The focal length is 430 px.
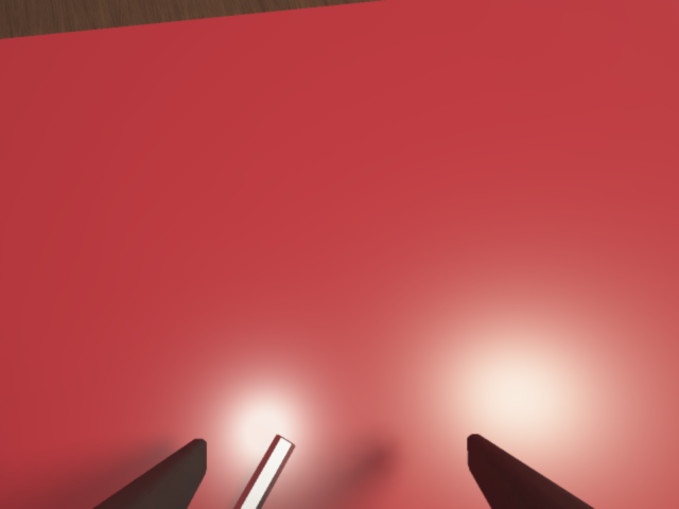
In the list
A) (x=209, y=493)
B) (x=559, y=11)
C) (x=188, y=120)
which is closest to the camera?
(x=209, y=493)

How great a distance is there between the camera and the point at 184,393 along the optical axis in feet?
0.529

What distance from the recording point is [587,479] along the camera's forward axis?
17.4 cm

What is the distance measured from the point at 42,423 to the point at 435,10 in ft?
0.924

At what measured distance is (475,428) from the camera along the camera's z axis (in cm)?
17.4

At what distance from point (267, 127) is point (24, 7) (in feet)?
4.558

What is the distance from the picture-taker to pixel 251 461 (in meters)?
0.157

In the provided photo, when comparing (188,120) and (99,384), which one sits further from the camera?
(188,120)

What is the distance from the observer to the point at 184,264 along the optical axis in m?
0.178

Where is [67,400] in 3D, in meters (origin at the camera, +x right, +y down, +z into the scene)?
(-0.098, 0.053, 0.154)

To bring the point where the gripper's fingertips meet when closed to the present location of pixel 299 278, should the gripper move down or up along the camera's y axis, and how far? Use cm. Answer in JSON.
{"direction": "up", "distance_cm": 5.5}

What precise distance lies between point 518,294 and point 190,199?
0.155 meters

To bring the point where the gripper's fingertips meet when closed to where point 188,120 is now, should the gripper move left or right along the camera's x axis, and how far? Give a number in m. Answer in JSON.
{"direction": "left", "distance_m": 0.071}

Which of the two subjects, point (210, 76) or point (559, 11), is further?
point (559, 11)

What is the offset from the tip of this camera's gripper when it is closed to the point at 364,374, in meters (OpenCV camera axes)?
(0.011, -0.016, 0.034)

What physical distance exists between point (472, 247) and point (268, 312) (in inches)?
3.93

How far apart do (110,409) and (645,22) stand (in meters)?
0.377

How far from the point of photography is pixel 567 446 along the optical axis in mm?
177

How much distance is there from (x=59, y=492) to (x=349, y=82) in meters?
0.214

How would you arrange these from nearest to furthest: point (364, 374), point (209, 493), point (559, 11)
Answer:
1. point (209, 493)
2. point (364, 374)
3. point (559, 11)

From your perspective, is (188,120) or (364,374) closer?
(364,374)

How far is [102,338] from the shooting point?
0.163m

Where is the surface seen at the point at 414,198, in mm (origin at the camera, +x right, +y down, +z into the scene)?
(36, -27, 207)

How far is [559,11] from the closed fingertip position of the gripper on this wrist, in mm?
294

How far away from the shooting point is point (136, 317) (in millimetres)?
168

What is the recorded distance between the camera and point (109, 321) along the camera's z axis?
166mm

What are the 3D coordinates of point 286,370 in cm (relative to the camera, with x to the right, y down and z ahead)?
(-2.1, 4.6, 17.0)
